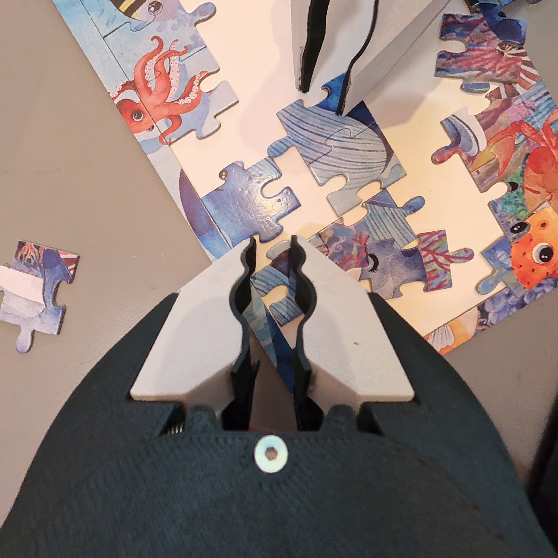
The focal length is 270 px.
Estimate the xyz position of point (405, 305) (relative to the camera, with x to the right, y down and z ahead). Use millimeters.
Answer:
(74, 14, 159)

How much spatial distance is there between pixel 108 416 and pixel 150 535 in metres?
0.03

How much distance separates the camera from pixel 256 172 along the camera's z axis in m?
0.15

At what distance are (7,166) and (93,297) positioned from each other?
3.45 inches

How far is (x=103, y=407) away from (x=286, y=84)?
0.17 meters

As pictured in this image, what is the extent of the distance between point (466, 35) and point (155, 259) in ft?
0.72

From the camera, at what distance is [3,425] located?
0.508ft

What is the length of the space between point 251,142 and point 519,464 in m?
0.24

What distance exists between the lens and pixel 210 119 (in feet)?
0.48

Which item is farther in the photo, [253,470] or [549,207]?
[549,207]

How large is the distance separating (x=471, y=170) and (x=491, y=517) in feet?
0.55

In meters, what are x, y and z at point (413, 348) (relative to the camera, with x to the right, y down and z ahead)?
(0.037, 0.019, 0.076)

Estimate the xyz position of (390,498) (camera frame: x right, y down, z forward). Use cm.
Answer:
(1.8, 3.6, 4.6)

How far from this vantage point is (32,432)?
0.16 meters

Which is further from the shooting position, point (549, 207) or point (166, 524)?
point (549, 207)

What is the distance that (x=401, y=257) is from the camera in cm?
15.7

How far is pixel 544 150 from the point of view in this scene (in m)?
0.16

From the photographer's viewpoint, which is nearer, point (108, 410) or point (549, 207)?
point (108, 410)

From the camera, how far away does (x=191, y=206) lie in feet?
0.50

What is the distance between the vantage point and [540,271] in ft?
0.52

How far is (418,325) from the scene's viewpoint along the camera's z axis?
161 mm
